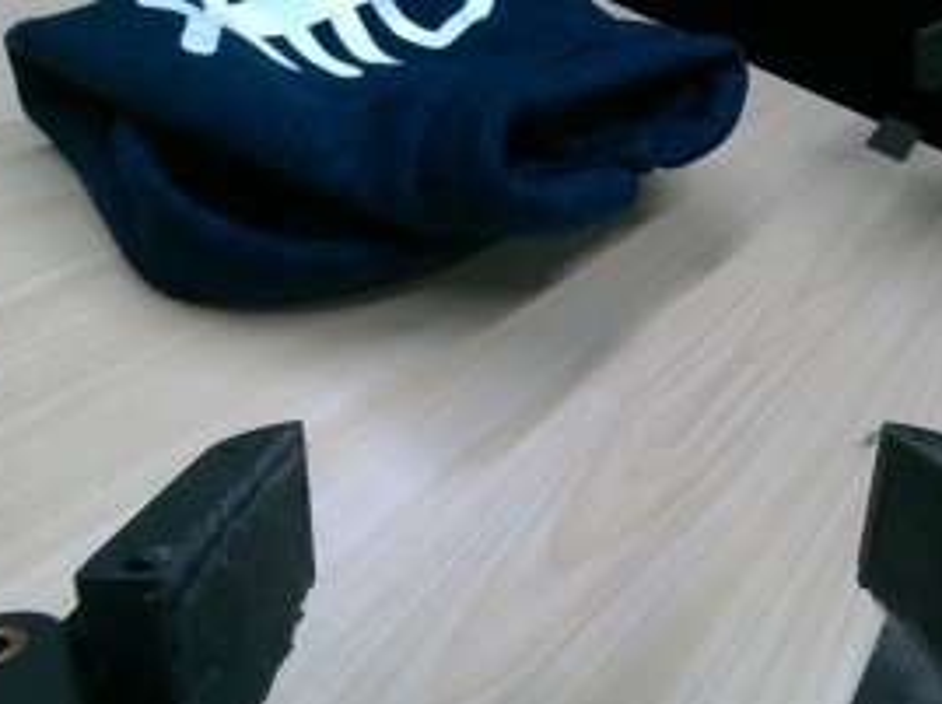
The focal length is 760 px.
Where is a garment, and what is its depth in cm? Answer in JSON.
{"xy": [306, 141], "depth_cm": 19.6}
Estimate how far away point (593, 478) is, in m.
0.198
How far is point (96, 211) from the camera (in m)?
0.233
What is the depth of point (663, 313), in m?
0.254
